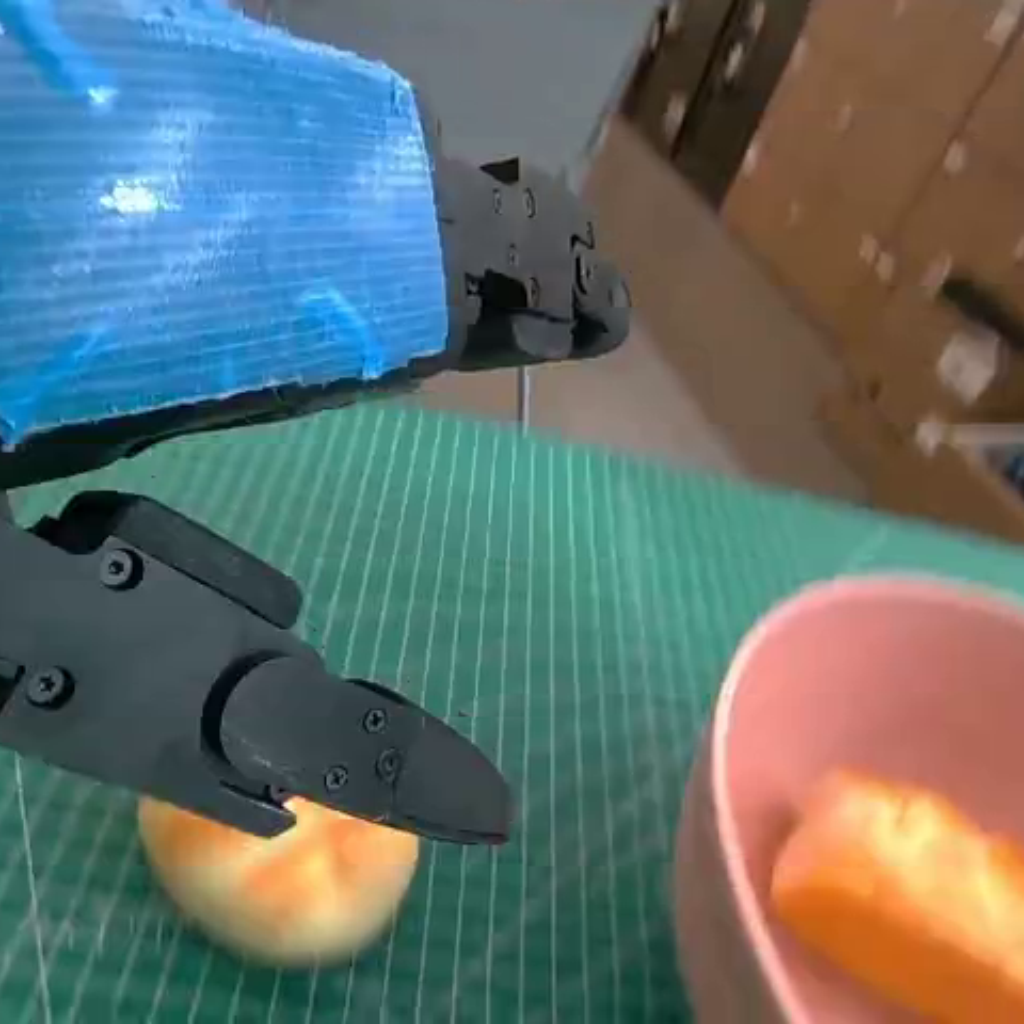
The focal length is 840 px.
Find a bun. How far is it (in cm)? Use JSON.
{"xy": [278, 880], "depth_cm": 21.0}
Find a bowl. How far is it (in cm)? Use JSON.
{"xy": [779, 707], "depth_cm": 25.0}
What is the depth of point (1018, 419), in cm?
158.5
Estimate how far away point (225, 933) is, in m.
0.211
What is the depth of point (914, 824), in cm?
22.3
